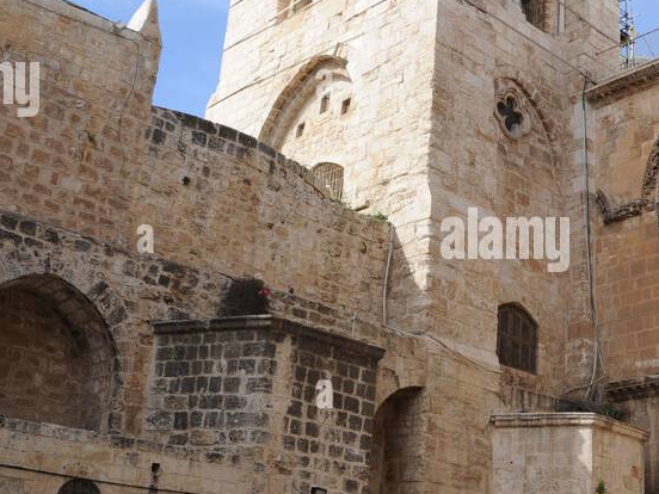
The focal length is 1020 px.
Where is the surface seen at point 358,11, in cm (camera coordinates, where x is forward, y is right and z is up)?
(2121, 64, 478)

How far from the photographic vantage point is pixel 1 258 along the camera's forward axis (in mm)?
12808

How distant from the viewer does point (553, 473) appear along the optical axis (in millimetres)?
15590

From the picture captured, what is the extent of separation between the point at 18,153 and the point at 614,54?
13938mm

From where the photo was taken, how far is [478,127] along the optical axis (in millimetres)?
18858

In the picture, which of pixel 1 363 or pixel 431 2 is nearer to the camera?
pixel 1 363

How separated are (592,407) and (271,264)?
653 centimetres

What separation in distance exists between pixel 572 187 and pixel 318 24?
658 cm

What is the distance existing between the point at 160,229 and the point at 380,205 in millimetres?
4733

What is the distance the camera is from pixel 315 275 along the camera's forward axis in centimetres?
1654

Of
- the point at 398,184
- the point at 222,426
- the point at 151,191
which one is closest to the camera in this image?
the point at 222,426

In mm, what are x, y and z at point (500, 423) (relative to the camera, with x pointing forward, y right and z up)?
(16351, 2775, -2871)

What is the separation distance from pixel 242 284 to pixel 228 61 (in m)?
11.5

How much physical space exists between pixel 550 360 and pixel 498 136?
4.42 meters

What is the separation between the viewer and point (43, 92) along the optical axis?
14432 mm

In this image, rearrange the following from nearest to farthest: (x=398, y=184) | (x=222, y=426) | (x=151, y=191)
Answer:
1. (x=222, y=426)
2. (x=151, y=191)
3. (x=398, y=184)

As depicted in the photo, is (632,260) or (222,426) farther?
(632,260)

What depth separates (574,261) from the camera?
19.6m

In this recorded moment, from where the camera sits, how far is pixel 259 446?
40.4ft

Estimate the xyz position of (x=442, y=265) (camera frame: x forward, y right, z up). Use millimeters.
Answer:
(17105, 1895, -308)

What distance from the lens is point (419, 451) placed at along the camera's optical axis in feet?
51.0

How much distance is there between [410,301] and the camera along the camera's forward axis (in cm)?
1690

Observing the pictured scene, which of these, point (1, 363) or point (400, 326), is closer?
point (1, 363)
